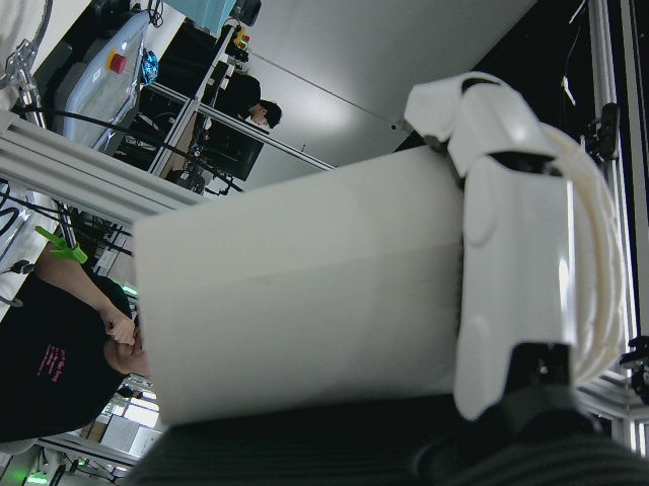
Give the pixel coordinates of a black shirt. <51, 363>
what is distance of the spot at <176, 366> to the camera
Report lengths in millimeters. ~113 millimetres
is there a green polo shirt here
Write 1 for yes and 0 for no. 0
